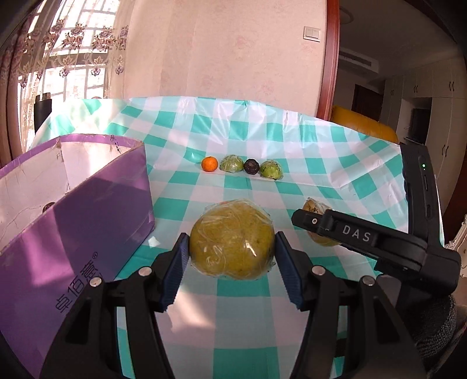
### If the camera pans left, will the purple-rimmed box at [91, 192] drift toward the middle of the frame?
yes

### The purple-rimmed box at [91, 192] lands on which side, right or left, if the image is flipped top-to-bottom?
left

